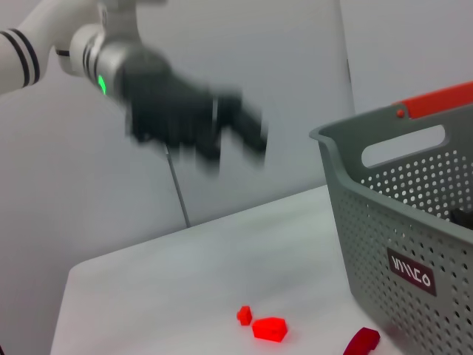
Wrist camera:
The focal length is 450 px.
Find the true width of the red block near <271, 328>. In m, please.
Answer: 0.024 metres.
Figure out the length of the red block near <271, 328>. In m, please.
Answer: 0.037 metres.
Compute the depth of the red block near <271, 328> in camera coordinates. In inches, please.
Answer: 18.9 inches.
